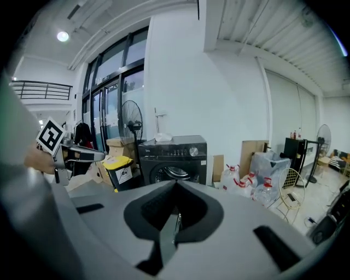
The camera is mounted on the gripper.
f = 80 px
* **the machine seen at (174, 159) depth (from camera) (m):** 0.655
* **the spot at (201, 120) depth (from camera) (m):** 1.311
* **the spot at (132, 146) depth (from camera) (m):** 1.738
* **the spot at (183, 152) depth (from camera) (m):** 0.633
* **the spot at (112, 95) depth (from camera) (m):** 1.937
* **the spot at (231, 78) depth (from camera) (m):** 1.085
